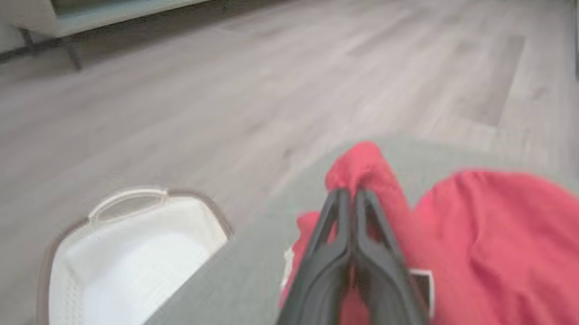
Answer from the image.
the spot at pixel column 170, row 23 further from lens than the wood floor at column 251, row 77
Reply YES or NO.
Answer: YES
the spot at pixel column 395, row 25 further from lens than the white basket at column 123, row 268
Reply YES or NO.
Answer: YES
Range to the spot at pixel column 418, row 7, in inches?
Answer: roughly 90.2 in
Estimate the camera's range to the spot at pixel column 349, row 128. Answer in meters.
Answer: roughly 1.064 m
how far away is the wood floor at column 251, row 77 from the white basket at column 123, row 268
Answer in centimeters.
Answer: roughly 96.1 cm
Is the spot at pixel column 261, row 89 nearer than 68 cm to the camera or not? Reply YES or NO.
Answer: NO
